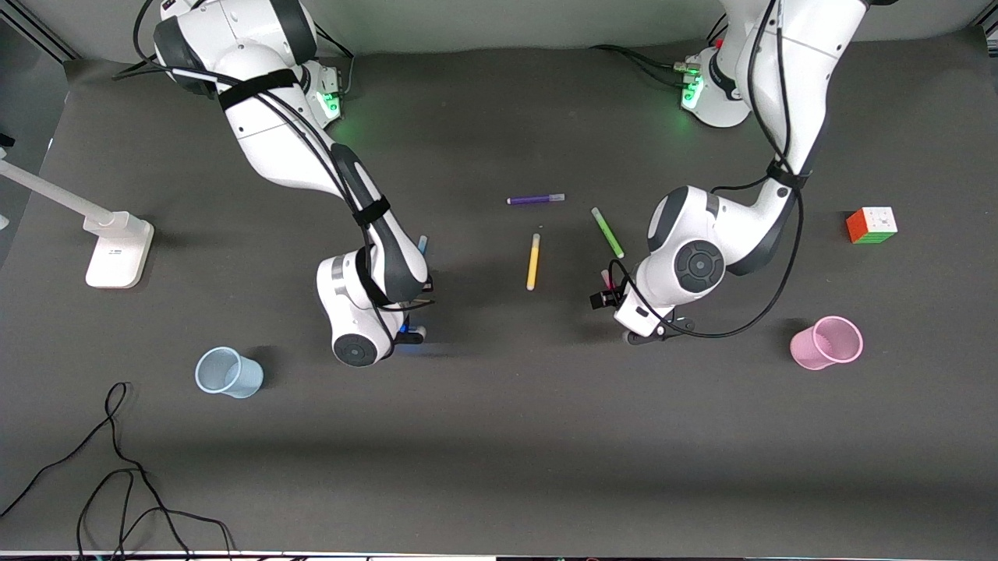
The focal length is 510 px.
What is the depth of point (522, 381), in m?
1.037
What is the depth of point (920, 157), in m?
1.175
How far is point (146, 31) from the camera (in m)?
1.301
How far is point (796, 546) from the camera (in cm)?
91.1
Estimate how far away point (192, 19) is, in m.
0.675
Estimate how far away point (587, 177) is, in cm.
119.5
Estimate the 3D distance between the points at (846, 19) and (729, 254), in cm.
30.6
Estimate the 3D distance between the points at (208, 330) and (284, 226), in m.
0.281
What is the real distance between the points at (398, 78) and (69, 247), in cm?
88.0
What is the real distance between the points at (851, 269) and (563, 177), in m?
0.650
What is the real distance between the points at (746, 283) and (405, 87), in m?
0.949
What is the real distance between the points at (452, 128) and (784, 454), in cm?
100.3
